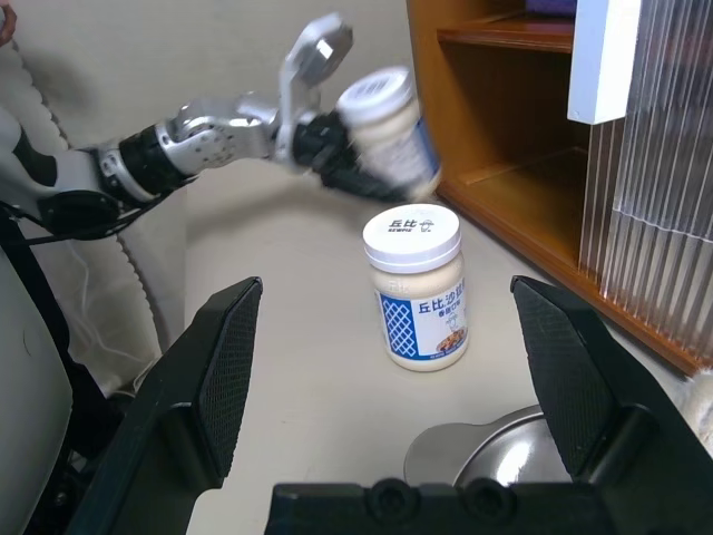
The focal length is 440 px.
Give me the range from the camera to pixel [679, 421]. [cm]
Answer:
6.4 centimeters
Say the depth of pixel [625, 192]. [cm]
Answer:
22.6 centimeters
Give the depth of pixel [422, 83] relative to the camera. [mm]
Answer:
375 millimeters
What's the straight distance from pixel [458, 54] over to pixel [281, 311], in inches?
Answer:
10.3 inches
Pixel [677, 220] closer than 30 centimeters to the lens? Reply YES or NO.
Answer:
YES
